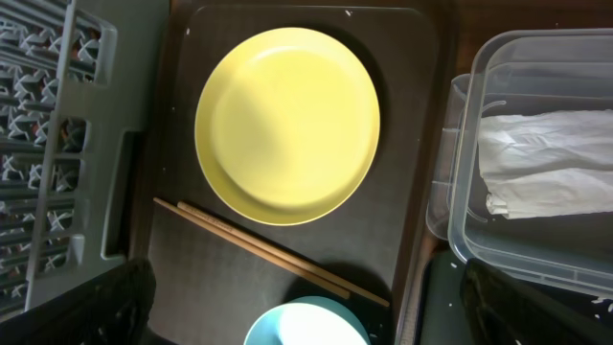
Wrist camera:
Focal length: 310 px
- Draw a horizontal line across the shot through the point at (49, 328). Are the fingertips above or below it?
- Above
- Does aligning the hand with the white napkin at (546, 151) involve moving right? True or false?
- True
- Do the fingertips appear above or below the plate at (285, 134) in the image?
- Below
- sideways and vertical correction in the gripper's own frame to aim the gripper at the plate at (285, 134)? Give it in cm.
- Left: 1.9 cm / down: 2.5 cm
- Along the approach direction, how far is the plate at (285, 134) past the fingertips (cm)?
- 22.5 cm
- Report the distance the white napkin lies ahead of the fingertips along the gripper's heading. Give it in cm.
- 14.8 cm
